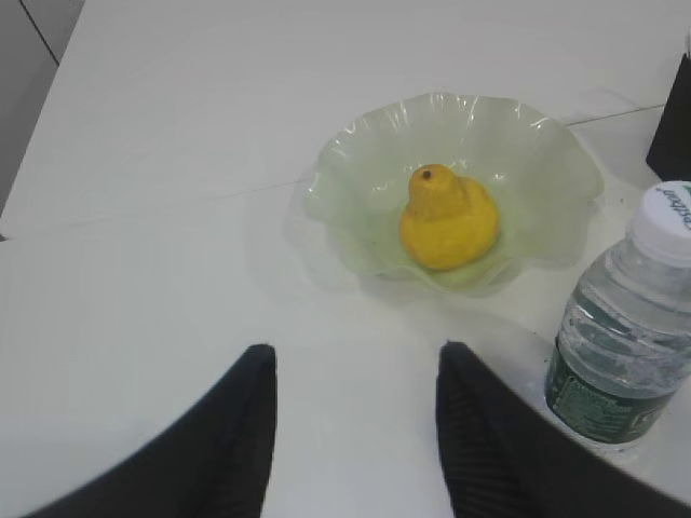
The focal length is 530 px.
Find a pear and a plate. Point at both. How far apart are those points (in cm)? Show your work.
Pear: at (449, 219), depth ≈ 37.5 cm
Plate: at (357, 162), depth ≈ 46.6 cm
Gap across the image ≈ 8.3 cm
Depth gap = 46.6 - 37.5 = 9.1 cm
Distance = √(gap across the image² + depth gap²) = √(8.3² + 9.1²) = 12.3 cm
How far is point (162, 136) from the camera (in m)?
0.593
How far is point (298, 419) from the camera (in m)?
0.354
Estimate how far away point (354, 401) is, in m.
0.357
